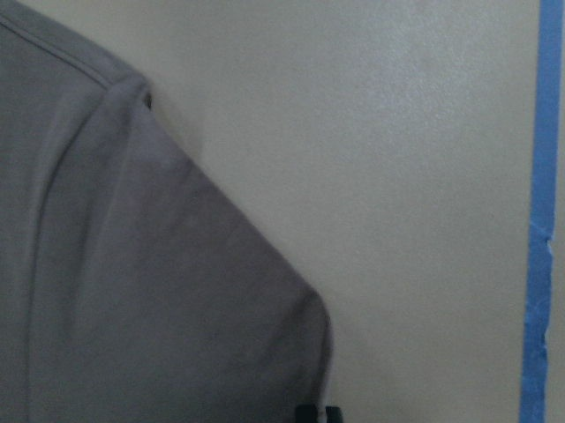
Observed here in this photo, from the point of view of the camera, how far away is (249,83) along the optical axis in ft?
0.622

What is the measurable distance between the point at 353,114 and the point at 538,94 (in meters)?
0.080

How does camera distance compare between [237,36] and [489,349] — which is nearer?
[489,349]

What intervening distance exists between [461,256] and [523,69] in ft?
0.287

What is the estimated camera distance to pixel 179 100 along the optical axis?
0.191m

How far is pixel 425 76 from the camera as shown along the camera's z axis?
183 millimetres

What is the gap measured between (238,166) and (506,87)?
0.123 m

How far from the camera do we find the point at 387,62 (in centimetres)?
18.5

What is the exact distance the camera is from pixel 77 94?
0.642ft

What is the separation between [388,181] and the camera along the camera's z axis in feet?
0.586

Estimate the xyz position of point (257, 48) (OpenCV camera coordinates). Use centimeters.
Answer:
(-1.2, -7.6, 19.1)

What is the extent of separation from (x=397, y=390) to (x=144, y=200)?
0.451 feet

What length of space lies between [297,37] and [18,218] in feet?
0.511

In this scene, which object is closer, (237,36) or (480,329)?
(480,329)

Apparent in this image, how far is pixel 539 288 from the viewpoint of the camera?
0.551 feet

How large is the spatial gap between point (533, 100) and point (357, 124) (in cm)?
7.6

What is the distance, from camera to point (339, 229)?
17.8 cm

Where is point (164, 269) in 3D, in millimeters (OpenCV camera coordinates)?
(-53, 27, 183)

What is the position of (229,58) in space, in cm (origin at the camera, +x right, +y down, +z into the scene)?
(-2.6, -7.1, 19.2)

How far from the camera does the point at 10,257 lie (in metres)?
0.189
